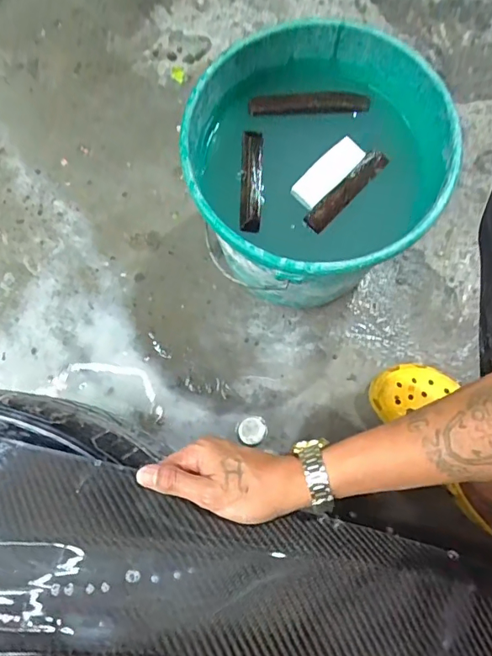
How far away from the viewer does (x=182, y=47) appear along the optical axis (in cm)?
78.0

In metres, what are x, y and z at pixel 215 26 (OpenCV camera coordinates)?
(-0.050, -0.498, 0.783)

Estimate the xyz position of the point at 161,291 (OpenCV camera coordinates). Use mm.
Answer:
(-125, -54, 702)

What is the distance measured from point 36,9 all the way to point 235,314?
638 mm

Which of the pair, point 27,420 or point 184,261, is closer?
point 27,420

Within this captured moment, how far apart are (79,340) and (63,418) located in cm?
26.2

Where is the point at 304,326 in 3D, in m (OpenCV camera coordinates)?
(0.085, -0.002, 0.691)

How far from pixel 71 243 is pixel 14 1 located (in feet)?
1.513

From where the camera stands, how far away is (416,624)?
36.6cm

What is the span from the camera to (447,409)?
34.5 centimetres

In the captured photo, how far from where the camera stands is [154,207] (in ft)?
2.385

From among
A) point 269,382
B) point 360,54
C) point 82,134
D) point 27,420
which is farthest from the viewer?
point 82,134

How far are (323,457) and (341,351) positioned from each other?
1.079ft

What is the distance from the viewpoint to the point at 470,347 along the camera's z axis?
687mm

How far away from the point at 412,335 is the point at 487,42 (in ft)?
1.844

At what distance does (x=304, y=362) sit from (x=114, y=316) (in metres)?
0.286

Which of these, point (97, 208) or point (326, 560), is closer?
point (326, 560)

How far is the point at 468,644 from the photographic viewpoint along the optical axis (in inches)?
14.45

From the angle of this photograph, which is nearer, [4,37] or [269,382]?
[269,382]

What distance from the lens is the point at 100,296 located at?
706 mm

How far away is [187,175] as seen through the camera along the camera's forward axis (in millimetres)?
470

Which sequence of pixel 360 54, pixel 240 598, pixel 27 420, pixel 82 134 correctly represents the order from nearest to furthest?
pixel 240 598 → pixel 27 420 → pixel 360 54 → pixel 82 134

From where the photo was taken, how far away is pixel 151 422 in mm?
674
